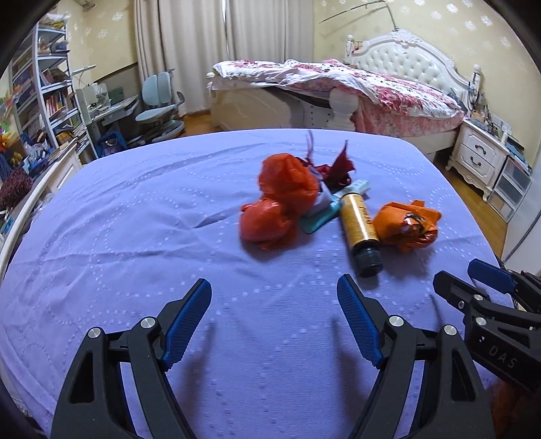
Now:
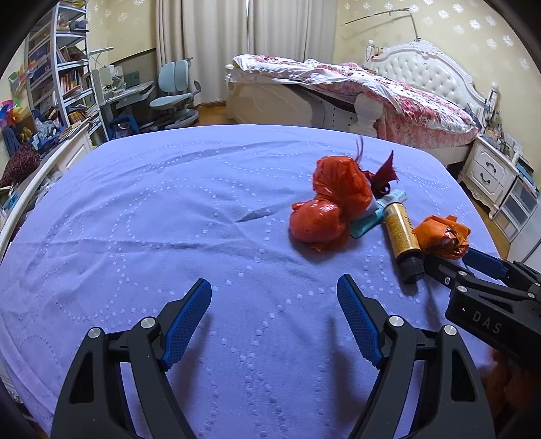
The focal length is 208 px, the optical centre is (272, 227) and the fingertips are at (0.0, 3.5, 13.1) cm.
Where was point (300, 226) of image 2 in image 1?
[245, 227]
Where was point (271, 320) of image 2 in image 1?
[217, 317]
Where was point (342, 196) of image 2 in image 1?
[283, 192]
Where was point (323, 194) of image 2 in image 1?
[266, 193]
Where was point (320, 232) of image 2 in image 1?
[262, 230]
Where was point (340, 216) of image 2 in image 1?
[284, 213]
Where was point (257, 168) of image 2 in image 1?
[218, 174]
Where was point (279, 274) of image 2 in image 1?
[227, 274]
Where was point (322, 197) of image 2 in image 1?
[265, 196]
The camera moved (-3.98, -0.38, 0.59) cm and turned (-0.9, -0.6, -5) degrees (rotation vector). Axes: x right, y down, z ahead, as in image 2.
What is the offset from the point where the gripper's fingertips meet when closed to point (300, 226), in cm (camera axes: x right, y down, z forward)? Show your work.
In image 1: (245, 227)
Lens distortion: small
Without the rotation = (245, 227) rotated by (0.9, 0.6, 5) degrees = (247, 221)
Parallax in x = 247 - 300 = -53 px
Pixels from centre = 247 - 272 = -25 px
Depth = (focal length * move right - pixels from centre * move ahead) / parallax = (208 * (-3.98) - (-25) * 0.59) / (-53) = (-827.84 - (-14.75)) / (-53) = -813.09 / (-53) = 15.3 cm
Right of the camera = (x - centre x) * depth / focal length = (300 - 272) * 15.3 / 208 = 2.1 cm
Down from the camera = (y - centre y) * depth / focal length = (226 - 227) * 15.3 / 208 = -0.1 cm
Offset = (right, down, depth) - fingertips = (2.1, -0.1, 15.3) - (0.0, 3.5, 13.1) = (2.1, -3.6, 2.2) cm
Between the fingers? no
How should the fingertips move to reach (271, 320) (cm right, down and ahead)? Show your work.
In image 1: (217, 317)
Lens distortion: too large to triangulate
Estimated depth ≈ 12.2 cm
Right of the camera ≈ 0.0 cm
Down from the camera ≈ 5.9 cm
Offset = (right, down, depth) - fingertips = (0.0, 5.9, 12.2) - (0.0, 3.5, 13.1) = (0.0, 2.4, -0.9) cm
Between the fingers? no
